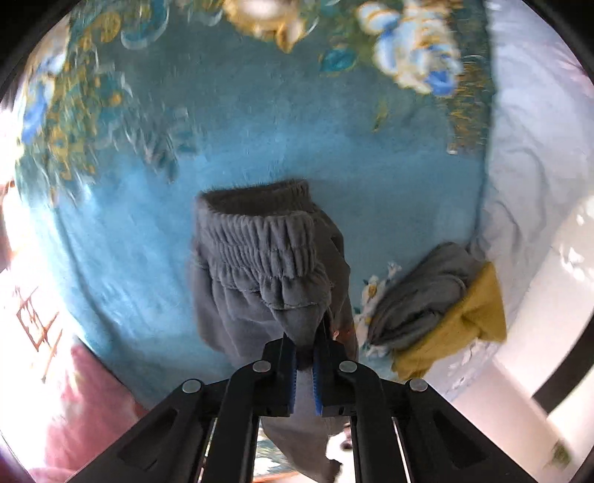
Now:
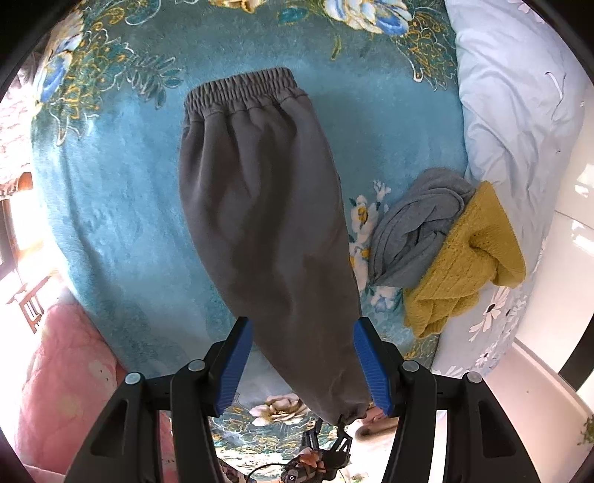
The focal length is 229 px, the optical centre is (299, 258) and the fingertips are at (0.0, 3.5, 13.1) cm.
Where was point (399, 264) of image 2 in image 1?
[397, 332]
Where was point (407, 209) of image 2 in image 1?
[413, 294]
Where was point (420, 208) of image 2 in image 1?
[425, 294]
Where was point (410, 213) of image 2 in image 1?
[415, 298]
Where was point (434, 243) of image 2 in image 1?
[431, 323]
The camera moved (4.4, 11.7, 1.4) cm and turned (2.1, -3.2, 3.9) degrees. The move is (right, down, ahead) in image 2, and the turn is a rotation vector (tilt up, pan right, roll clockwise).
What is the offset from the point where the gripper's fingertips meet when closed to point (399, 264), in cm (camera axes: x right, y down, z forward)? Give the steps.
In image 1: (397, 332)
Lens distortion: too large to triangulate
Depth by eye: about 32.8 cm
Right of the camera: about 15.2 cm
Down from the camera: about 0.8 cm
Offset = (right, down, depth) - fingertips = (15.2, 0.8, 32.8) - (0.0, 3.5, 13.1) = (15.2, -2.7, 19.7) cm
Between the fingers? no
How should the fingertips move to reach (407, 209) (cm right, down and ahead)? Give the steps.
In image 1: (413, 294)
Lens distortion: too large to triangulate
Depth by eye: about 30.5 cm
Right of the camera: about 15.8 cm
Down from the camera: about -7.3 cm
Offset = (right, down, depth) - fingertips = (15.8, -7.3, 30.5) - (0.0, 3.5, 13.1) = (15.8, -10.8, 17.4) cm
Between the fingers? no
